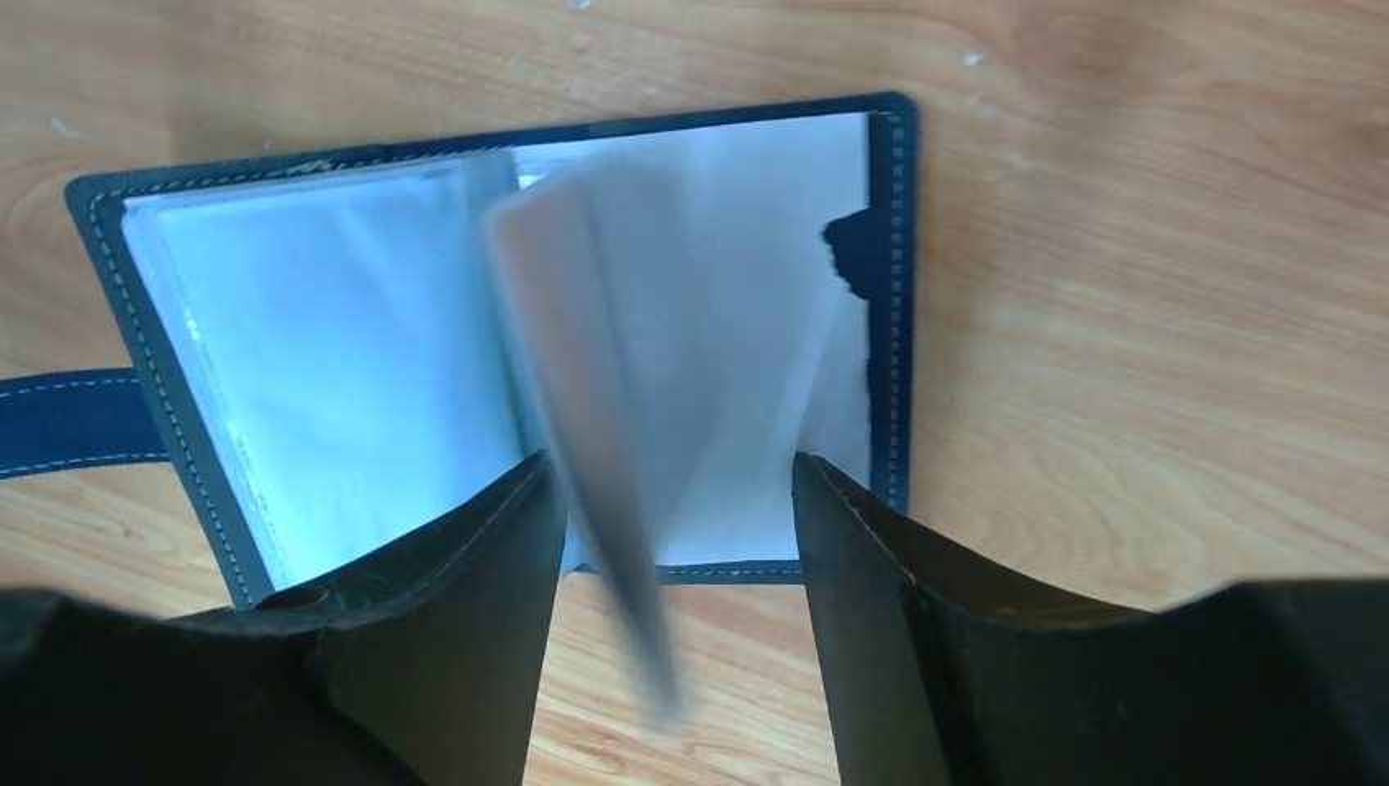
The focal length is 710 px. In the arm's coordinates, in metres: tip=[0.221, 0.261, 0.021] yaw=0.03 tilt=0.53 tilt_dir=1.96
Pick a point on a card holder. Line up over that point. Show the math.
Card holder: pixel (870, 236)
Going straight down, the gripper lands at: (666, 460)
Offset right in the picture ≈ 0.040 m
Offset up in the picture ≈ 0.050 m
Picture right, in the arm's axes = (cos(yaw), sin(yaw)) = (cos(0.03), sin(0.03)) = (1.000, 0.030)
Picture up, in the arm's axes = (-sin(yaw), cos(yaw)) = (-0.030, 1.000)
Move = offset right × picture right + offset up × picture up = 0.040 × (1.000, 0.030) + 0.050 × (-0.030, 1.000) = (0.038, 0.051) m
Target = tip + move = (0.221, 0.261) + (0.038, 0.051) = (0.259, 0.312) m
Length of the move = √(0.038² + 0.051²) = 0.064 m
Lined up before moving (within 0.02 m)? 0.064 ≥ 0.02, so no
